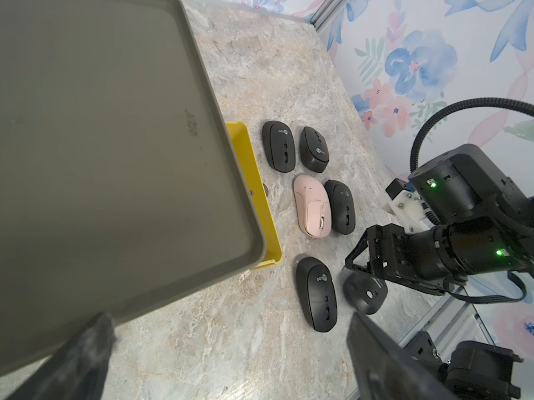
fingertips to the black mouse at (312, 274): 35 cm.
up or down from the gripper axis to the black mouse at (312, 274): Down.
